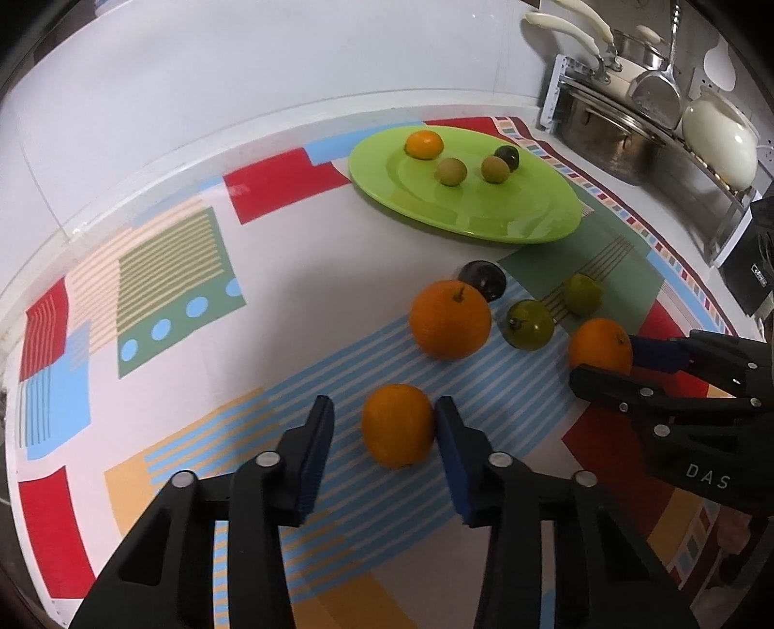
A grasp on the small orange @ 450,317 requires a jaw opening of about 3.8cm.
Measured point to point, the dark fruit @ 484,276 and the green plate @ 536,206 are 13.5cm apart.
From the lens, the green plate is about 22.6cm away.
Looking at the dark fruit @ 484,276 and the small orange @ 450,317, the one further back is the dark fruit.
